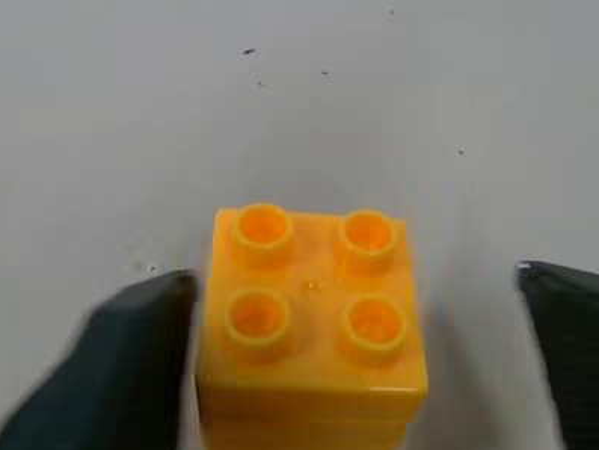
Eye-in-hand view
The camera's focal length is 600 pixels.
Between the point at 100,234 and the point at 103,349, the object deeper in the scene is the point at 100,234.
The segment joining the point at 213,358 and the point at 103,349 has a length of 0.014 m.
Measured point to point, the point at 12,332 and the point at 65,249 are 0.022 m apart.
